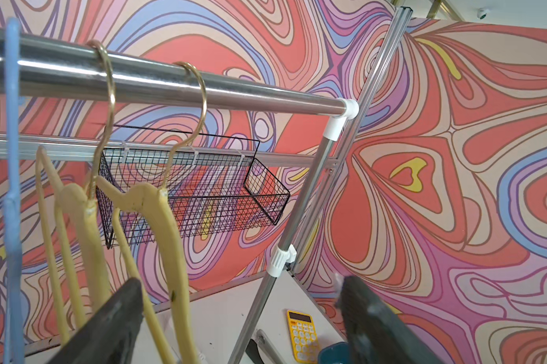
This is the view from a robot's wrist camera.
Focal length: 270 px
how far forward must the claw go to be level with the hook at 109,70
Answer in millimetres. A rough figure will do. Number only. 51
By how much, and which way, is the hook at 109,70 off to the side of the gripper? Answer in millimetres. A rough figure will do. Number only. Positive means left. 56
you need to point at the hook at 109,70 - up or down in your camera picture? up
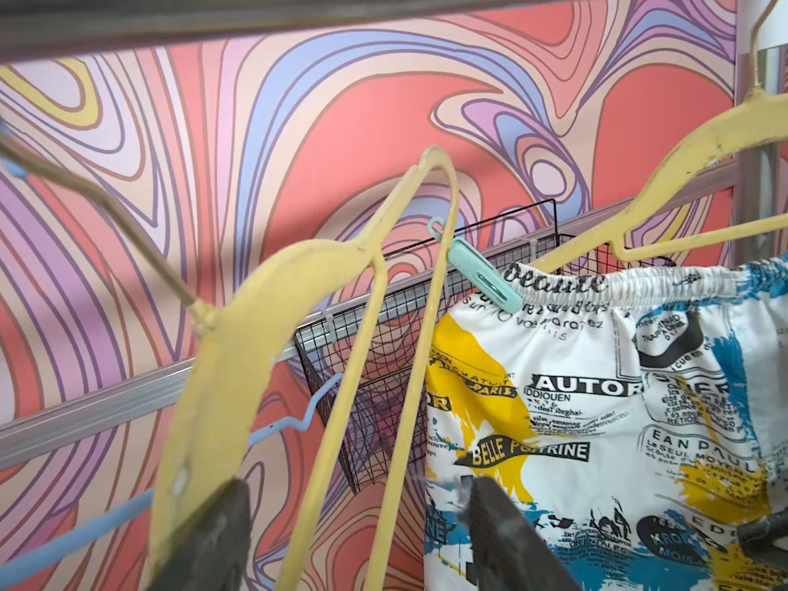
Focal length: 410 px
how far forward must the claw go to be level with the mint clothespin at 467,259
Answer in millimetres. A rough figure will do. Number only. 194
By how much, and which way, is the mint clothespin at 467,259 off to the side of the gripper? Answer in millimetres. A rough figure will do. Number only. Count left as positive. -76
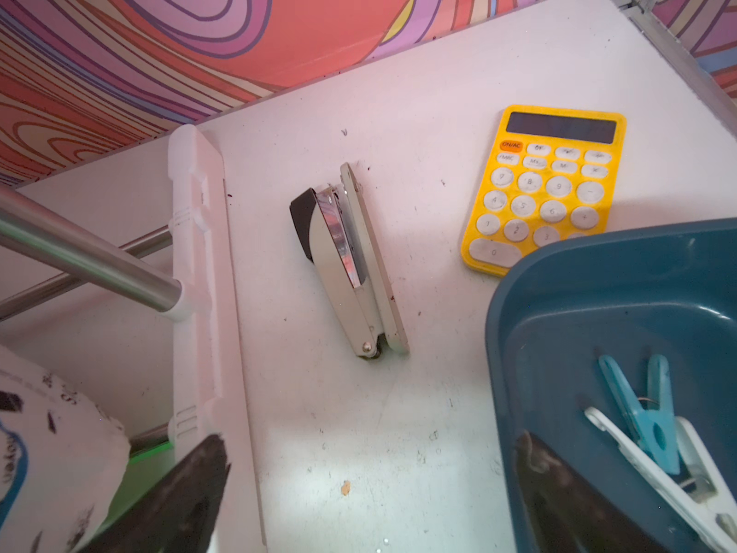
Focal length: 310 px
how far forward must the claw go to be level with the blue bin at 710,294
Answer in millimetres. A rough figure will do. Number only. 94
By how much, and which way, is the blue bin off to the side of the gripper? Answer in millimetres. A rough figure will do. Number only. Use signs: + is left. -195
